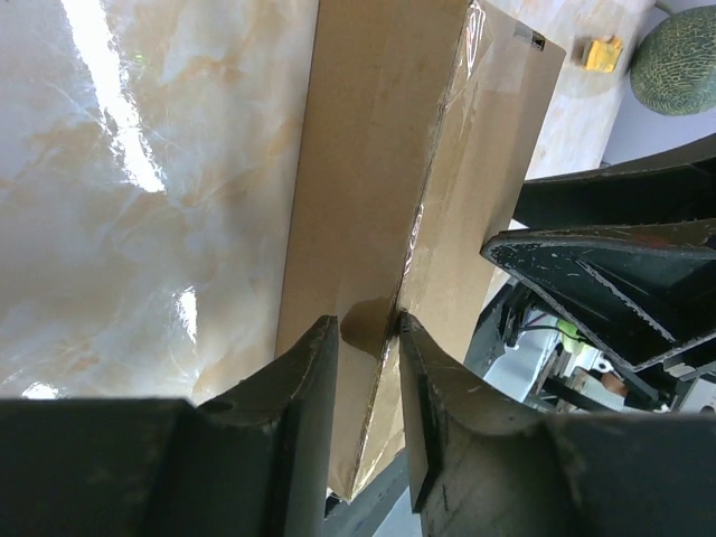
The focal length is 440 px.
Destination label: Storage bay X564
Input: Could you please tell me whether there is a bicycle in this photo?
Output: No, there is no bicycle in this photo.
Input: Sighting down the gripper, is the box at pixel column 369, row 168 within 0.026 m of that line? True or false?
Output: false
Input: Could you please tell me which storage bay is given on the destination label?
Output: The destination label gives storage bay X564.
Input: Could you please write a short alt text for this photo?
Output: A robot gripper's black fingers reach towards a taped brown cardboard box on a shiny marbled surface.
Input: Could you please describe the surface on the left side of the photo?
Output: It is a glossy, cream-coloured surface with a tan marbled pattern.
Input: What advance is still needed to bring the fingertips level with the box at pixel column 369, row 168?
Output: 0.027 m
